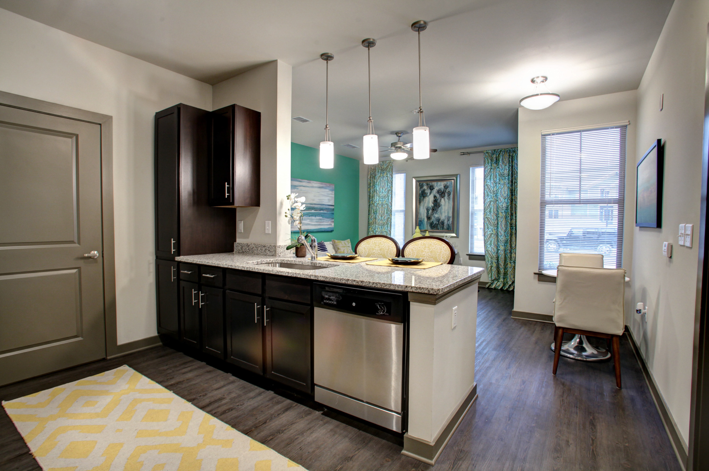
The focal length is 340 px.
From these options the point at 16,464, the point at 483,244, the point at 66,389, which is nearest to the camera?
the point at 16,464

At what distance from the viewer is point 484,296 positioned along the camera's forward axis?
225 inches

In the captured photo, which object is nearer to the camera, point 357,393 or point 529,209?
point 357,393

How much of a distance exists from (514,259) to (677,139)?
452cm

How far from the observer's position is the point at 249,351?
8.13 feet

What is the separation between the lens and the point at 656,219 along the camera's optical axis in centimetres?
251

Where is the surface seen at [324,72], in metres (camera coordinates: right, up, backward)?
(-0.30, 1.63, -3.39)

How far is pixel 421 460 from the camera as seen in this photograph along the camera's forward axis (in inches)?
67.2

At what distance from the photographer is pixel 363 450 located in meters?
1.79

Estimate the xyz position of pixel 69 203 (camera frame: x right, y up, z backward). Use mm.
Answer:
(-2289, 261, -2723)

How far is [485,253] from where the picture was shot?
21.7ft

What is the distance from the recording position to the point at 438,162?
7293 millimetres

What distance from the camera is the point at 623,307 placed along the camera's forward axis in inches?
103

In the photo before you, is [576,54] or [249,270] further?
[576,54]

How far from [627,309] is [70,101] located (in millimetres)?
5688

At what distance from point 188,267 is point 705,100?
3.51 metres

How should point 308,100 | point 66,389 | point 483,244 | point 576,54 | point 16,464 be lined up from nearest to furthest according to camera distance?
point 16,464 → point 66,389 → point 576,54 → point 308,100 → point 483,244

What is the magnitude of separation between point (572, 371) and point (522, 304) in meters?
1.61

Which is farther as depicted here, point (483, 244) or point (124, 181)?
point (483, 244)

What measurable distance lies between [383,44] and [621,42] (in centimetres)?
192

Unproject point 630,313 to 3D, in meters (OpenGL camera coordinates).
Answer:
(2.95, -0.84, -3.62)

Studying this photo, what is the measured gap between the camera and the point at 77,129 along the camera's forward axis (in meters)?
2.74

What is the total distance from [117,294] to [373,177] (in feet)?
19.3
